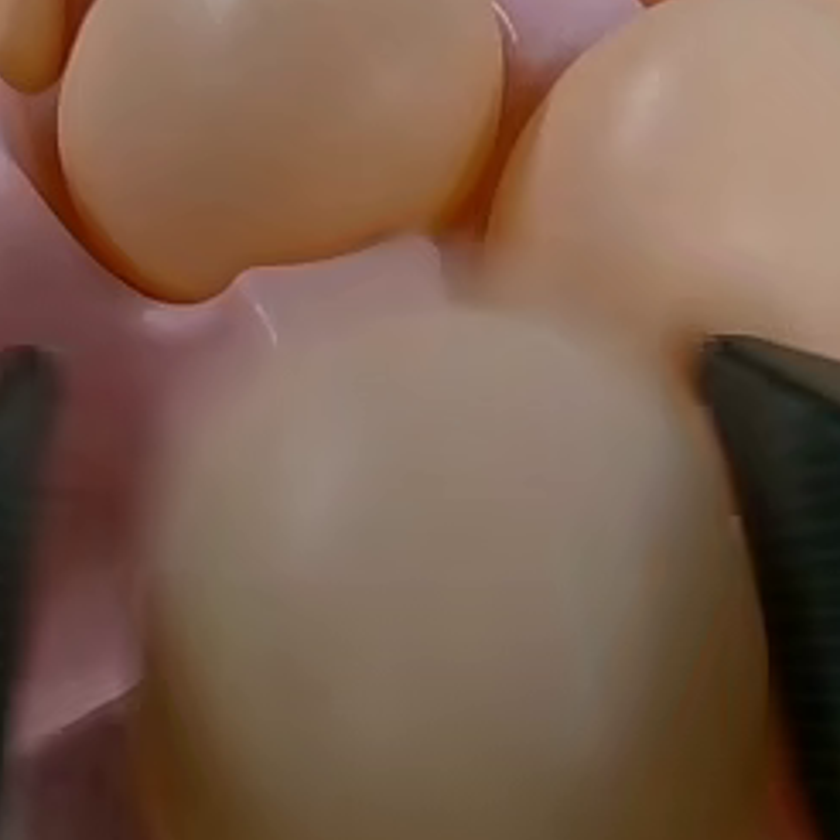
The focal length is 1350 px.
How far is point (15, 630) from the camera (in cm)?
7.9
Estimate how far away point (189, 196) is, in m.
0.108
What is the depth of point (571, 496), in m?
0.078
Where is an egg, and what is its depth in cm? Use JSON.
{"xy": [445, 691], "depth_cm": 7.3}
